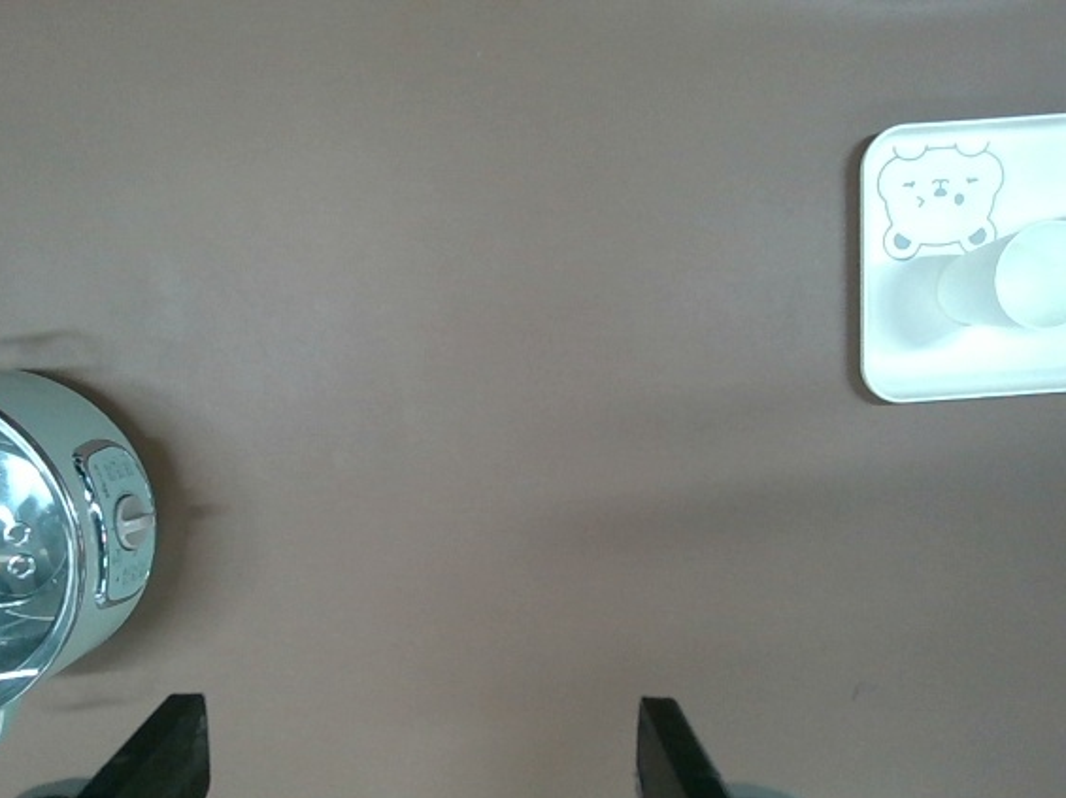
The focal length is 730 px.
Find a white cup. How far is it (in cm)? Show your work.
Position in the image: (1004, 283)
Endpoints: (1001, 238), (1001, 325)
Span in pixels = 325 - 238 = 87 px
Real span ≈ 6.4 cm
Distance = focal length × real span / span in pixels = 730 × 6.4 / 87 = 53.7 cm
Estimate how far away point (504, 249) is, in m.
0.60
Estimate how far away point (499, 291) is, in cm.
60.0
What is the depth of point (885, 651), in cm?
63.9
